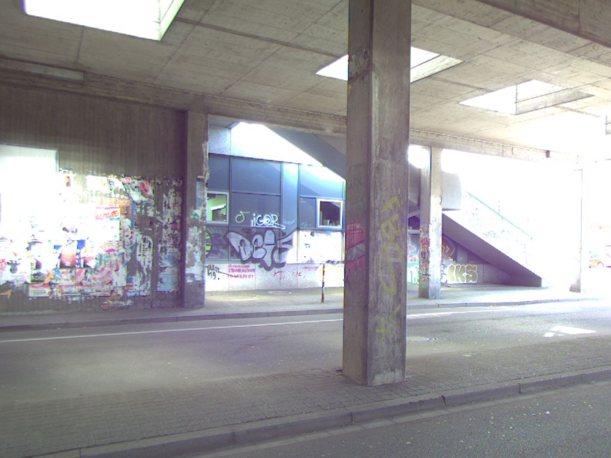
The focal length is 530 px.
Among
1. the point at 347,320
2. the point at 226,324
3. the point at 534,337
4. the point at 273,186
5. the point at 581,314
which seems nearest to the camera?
the point at 347,320

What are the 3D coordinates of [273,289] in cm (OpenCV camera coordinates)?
(-93, 178, 1628)

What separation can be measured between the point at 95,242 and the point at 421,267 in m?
8.87

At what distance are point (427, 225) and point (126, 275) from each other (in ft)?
27.3

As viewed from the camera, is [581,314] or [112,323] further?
[581,314]

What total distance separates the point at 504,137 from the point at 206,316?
437 inches

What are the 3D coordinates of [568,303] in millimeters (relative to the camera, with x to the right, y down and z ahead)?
(7329, 1991, 13955)

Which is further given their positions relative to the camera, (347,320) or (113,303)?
(113,303)

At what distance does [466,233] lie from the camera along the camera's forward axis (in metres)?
19.4

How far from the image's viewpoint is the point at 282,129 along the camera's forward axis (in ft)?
50.8

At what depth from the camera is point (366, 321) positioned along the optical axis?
205 inches

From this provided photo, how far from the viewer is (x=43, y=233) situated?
11.6 m

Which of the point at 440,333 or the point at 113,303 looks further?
the point at 113,303

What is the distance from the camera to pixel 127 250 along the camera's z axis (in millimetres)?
12286

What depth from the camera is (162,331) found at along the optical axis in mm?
9271

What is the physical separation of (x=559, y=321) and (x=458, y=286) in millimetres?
7873

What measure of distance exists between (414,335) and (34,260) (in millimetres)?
8008

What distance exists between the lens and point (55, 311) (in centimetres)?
1127

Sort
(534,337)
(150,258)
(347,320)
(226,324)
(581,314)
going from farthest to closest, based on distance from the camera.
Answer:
(150,258) → (581,314) → (226,324) → (534,337) → (347,320)

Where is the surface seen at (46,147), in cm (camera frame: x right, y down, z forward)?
(-529, -161, 1169)

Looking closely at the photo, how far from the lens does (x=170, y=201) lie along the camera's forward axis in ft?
41.8

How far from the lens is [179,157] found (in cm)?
1277

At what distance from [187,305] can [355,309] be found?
25.4 feet
